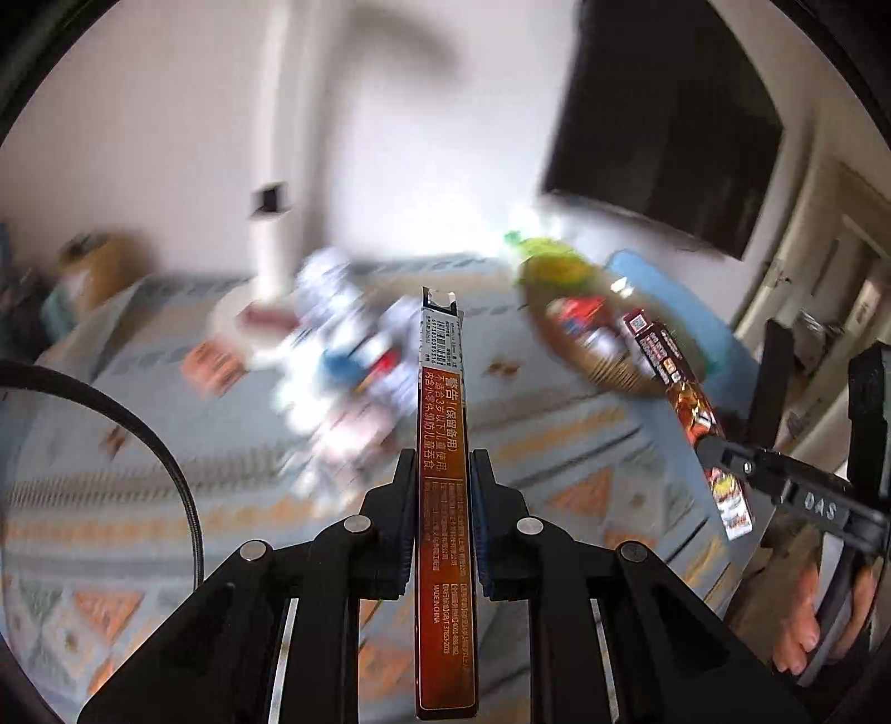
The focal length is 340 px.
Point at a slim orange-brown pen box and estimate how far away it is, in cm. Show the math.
Pixel: (444, 446)
Endpoints: (415, 504), (471, 502)
Apparent span = √((471 − 415)² + (504 − 502)²) = 56 px
Actual span ≈ 1.7 cm
Distance from the camera = focal length × actual span / apparent span = 340 × 1.7 / 56 = 10.3 cm
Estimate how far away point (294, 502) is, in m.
0.21
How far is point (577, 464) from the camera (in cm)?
28.2
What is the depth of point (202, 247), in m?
0.35
